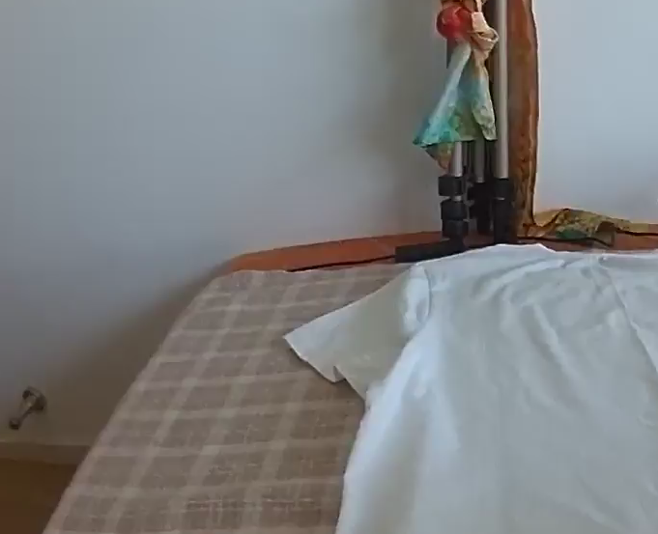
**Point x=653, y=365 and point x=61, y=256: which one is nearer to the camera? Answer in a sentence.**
Of point x=61, y=256 and point x=653, y=365, the one nearer the lens is point x=653, y=365.

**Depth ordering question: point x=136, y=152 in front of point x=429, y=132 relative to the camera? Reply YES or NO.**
NO

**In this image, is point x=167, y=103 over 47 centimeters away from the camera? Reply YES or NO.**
YES

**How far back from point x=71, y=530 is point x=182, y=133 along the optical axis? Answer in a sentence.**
Along the optical axis, point x=182, y=133 lies beyond point x=71, y=530 by 33.0 centimeters.

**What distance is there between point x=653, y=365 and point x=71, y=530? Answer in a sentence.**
The Euclidean distance from point x=653, y=365 to point x=71, y=530 measures 40.1 centimeters.

